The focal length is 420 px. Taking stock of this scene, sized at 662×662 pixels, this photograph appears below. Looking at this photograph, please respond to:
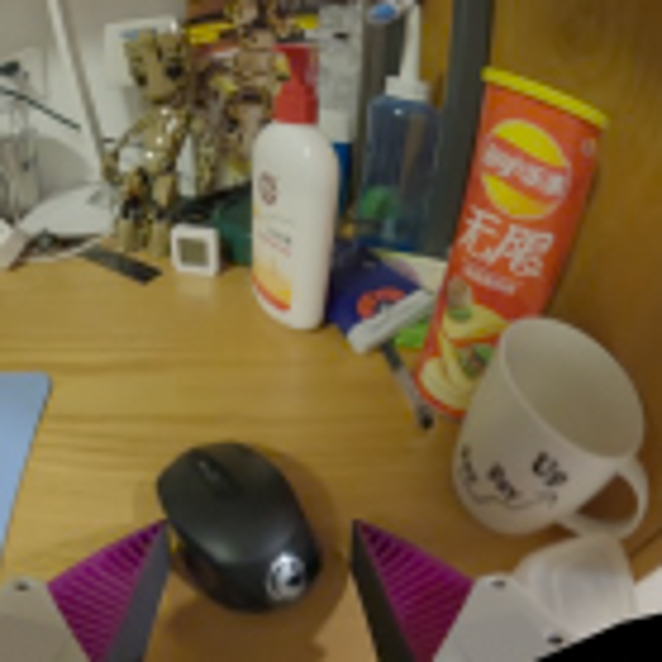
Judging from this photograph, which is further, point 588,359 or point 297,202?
point 297,202

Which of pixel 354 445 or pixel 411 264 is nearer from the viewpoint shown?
pixel 354 445

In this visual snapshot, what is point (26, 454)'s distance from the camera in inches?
7.69

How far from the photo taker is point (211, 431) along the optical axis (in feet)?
0.78

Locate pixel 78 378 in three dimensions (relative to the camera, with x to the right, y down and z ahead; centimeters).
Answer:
(-17.4, 3.1, 25.1)

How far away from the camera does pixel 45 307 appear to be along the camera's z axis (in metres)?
0.31

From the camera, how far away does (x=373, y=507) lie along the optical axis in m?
0.21

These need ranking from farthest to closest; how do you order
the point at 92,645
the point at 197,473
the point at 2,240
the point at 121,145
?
the point at 121,145 > the point at 2,240 > the point at 197,473 > the point at 92,645

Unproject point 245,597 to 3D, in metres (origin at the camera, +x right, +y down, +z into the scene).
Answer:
(-0.031, 0.109, 0.143)

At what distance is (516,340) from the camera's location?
0.689ft

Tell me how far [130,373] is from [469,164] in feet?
1.09

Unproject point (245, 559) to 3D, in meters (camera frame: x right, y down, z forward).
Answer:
(-0.031, 0.091, 0.145)

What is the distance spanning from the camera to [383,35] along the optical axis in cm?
40.4

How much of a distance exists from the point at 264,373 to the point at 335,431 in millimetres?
65

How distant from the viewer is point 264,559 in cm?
14.7

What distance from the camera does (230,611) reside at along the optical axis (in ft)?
0.52

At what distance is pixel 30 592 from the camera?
75mm

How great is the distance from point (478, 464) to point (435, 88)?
0.37 m

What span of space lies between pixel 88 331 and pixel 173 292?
0.08m

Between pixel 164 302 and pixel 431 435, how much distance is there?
0.23m

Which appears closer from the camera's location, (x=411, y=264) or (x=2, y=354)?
(x=2, y=354)

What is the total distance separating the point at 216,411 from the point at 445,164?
29.0 cm

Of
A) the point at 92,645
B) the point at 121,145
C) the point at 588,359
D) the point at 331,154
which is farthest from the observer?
the point at 121,145
